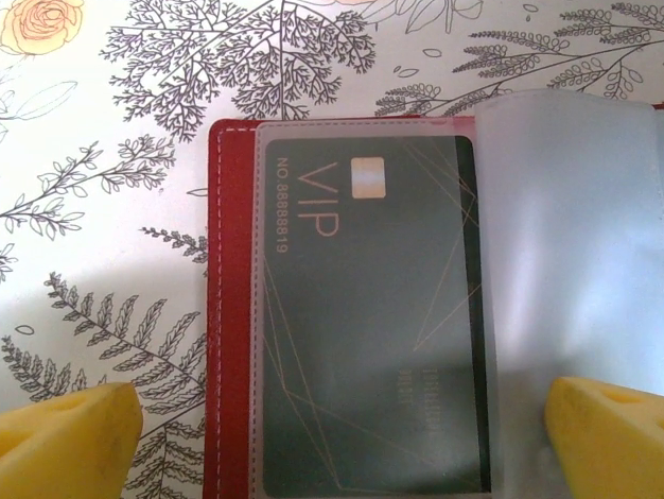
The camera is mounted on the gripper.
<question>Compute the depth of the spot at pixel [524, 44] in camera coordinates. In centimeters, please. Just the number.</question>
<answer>12.3</answer>
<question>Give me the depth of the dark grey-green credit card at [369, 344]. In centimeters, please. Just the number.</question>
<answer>9.7</answer>
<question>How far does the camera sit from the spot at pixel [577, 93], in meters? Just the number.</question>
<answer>0.113</answer>
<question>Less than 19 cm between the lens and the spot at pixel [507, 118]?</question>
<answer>yes</answer>
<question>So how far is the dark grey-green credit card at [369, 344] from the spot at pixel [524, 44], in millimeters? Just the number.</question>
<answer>101</answer>
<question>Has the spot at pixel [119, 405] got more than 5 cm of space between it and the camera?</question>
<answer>yes</answer>
